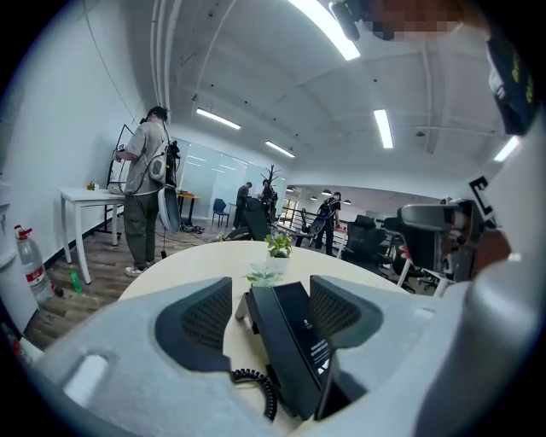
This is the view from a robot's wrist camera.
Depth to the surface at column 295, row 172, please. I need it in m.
Its depth is about 5.690 m.
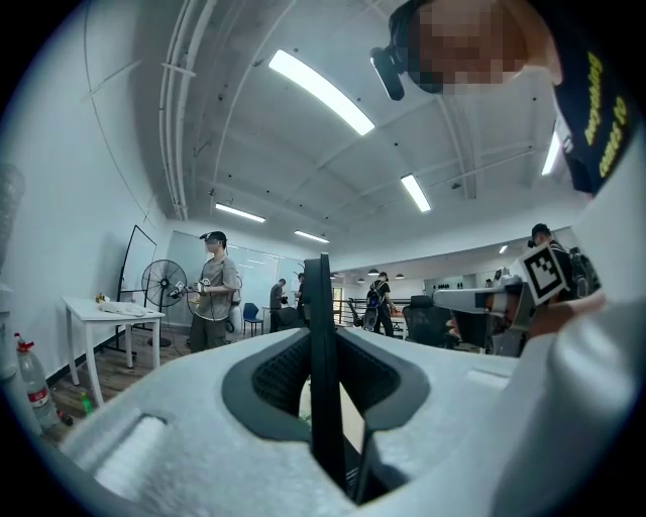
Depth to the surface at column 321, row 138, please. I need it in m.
Its depth is about 2.367 m.
